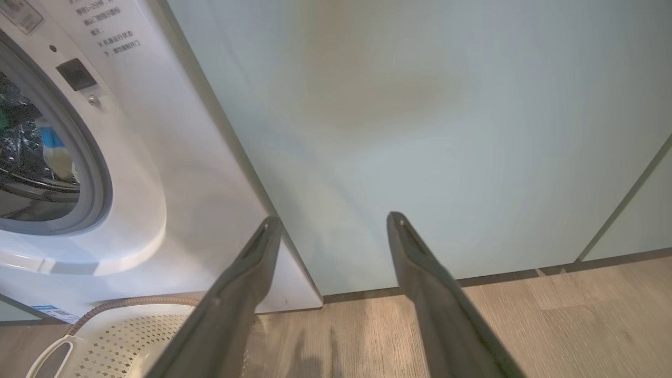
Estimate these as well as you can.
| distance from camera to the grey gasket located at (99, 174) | 27.3 centimeters |
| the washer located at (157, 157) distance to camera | 23.8 centimeters |
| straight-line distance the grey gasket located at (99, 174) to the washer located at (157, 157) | 10.0 centimeters |
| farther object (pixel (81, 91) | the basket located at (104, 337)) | The basket located at (104, 337) |
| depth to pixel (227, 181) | 26.2 centimeters |
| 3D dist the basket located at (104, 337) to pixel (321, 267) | 45.1 centimeters |
